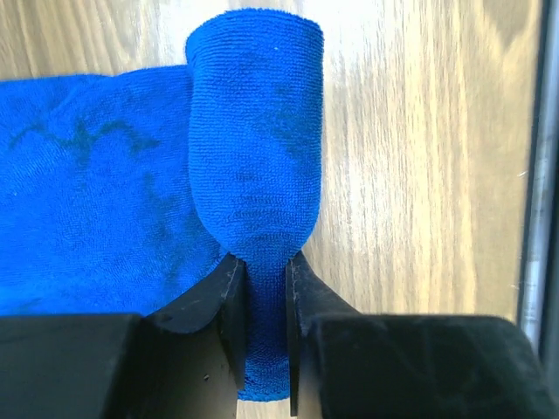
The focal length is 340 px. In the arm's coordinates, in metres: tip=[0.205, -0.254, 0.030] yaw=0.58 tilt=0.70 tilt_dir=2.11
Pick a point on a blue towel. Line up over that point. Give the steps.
Blue towel: at (141, 175)
Where the gripper would land: (268, 251)
Gap right in the picture ~ -0.056 m
Gap up in the picture ~ 0.033 m
Picture right, in the arm's axes = (cos(yaw), sin(yaw)) = (cos(0.58), sin(0.58)) = (0.836, 0.548)
Picture up, in the arm's axes = (-sin(yaw), cos(yaw)) = (-0.548, 0.836)
Move = gap right * picture right + gap up * picture up = -0.056 * (0.836, 0.548) + 0.033 * (-0.548, 0.836) = (-0.065, -0.003) m
New position = tip + move = (0.205, -0.254) + (-0.065, -0.003) = (0.140, -0.257) m
Length of the move = sqrt((-0.065)**2 + (-0.003)**2) = 0.065 m
Lined up already (within 0.02 m)? 0.065 >= 0.02, so no
